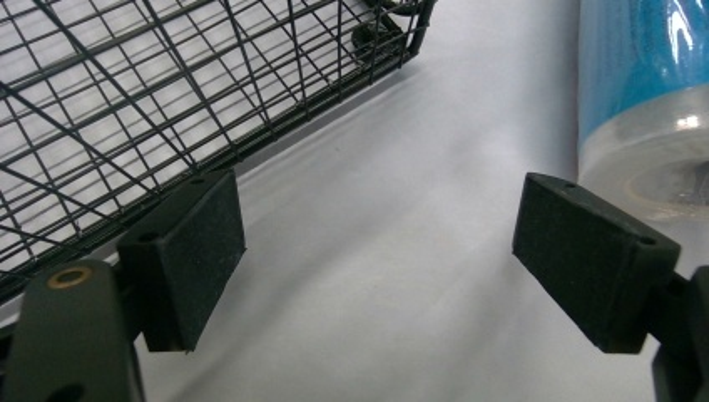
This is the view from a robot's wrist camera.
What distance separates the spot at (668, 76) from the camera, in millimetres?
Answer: 86
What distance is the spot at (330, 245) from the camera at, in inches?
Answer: 4.4
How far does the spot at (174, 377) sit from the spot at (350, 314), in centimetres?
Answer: 5.3
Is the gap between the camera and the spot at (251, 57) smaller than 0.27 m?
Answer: yep
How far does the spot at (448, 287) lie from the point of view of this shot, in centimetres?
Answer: 11.0
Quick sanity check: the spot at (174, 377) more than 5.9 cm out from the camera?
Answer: yep
